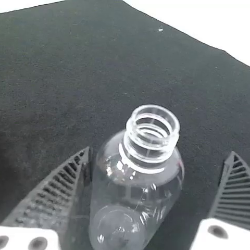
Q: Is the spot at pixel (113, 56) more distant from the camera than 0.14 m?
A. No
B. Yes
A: B. Yes
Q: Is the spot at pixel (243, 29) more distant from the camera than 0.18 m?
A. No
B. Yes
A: B. Yes
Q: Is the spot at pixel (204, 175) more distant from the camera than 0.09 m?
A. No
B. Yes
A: B. Yes
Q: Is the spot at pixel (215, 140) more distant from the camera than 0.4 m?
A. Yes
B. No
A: B. No
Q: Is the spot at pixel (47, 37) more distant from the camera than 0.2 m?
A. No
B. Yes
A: B. Yes
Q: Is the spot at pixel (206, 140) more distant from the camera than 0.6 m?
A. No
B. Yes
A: A. No
